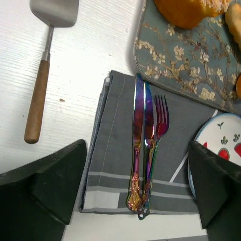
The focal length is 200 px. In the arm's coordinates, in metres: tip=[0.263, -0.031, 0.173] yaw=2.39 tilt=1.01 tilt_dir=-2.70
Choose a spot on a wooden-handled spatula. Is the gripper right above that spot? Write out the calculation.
Wooden-handled spatula: pixel (40, 95)
Going straight down, the gripper lands at: (85, 136)
Gap right in the picture ≈ -0.062 m
Gap up in the picture ≈ 0.047 m
Picture right, in the arm's axes = (cos(yaw), sin(yaw)) = (cos(2.39), sin(2.39)) = (-0.731, 0.683)
Picture up, in the arm's axes = (-sin(yaw), cos(yaw)) = (-0.683, -0.731)
Move = gap right × picture right + gap up × picture up = -0.062 × (-0.731, 0.683) + 0.047 × (-0.683, -0.731) = (0.013, -0.077) m
Goal = tip + move = (0.263, -0.031) + (0.013, -0.077) = (0.276, -0.108) m
Distance to move = √(0.013² + (-0.077)²) = 0.078 m
Lined up (within 0.02 m)? 0.078 ≥ 0.02, so no
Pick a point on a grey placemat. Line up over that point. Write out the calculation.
Grey placemat: pixel (112, 165)
Going straight down, the gripper lands at: (85, 136)
Gap right in the picture ≈ 0.041 m
Gap up in the picture ≈ -0.047 m
Picture right, in the arm's axes = (cos(yaw), sin(yaw)) = (cos(2.39), sin(2.39)) = (-0.731, 0.683)
Picture up, in the arm's axes = (-sin(yaw), cos(yaw)) = (-0.683, -0.731)
Move = gap right × picture right + gap up × picture up = 0.041 × (-0.731, 0.683) + (-0.047) × (-0.683, -0.731) = (0.002, 0.062) m
Goal = tip + move = (0.263, -0.031) + (0.002, 0.062) = (0.265, 0.031) m
Distance to move = √(0.002² + 0.062²) = 0.062 m
Lined up before the move (within 0.02 m)? 0.062 ≥ 0.02, so no
